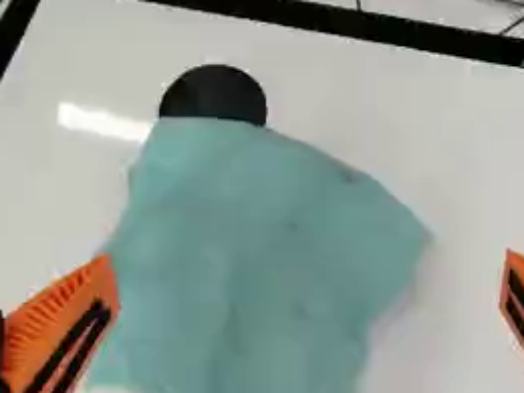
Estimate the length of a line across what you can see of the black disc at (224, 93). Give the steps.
Real size ≈ 8.2 cm
Endpoints: (165, 89), (264, 97)
Size in pixels = √((264 - 165)² + (97 - 89)²) = 99 px
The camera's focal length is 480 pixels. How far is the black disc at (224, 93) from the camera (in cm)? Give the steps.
Distance from the camera = focal length · real size / size in pixels = 480 · 8.2 / 99 = 39.8 cm
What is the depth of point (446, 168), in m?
0.379
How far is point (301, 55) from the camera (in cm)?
41.3
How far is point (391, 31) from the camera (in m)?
0.429
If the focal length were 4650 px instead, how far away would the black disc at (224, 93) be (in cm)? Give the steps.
Distance from the camera = focal length · real size / size in pixels = 4650 · 8.2 / 99 = 385.2 cm
